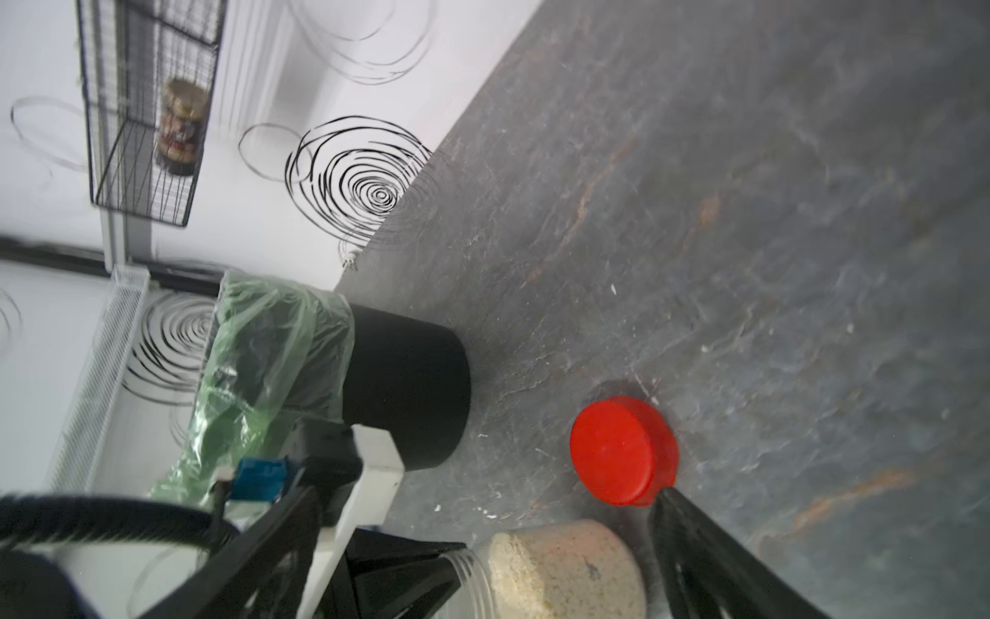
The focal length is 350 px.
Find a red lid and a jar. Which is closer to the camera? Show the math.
Red lid: pixel (624, 445), depth ≈ 23.6 cm
Jar: pixel (562, 570), depth ≈ 21.2 cm
Depths: 21.2 < 23.6
Answer: jar
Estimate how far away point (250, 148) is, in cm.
60.5
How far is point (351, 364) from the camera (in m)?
0.32
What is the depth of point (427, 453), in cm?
39.4
